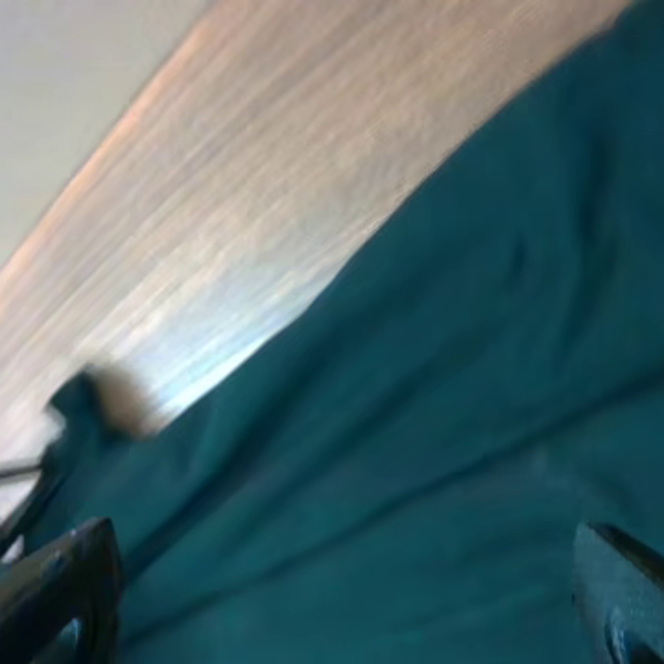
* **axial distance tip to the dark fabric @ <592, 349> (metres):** 0.138
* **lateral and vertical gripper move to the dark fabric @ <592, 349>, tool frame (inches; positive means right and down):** [+3.6, +1.3]
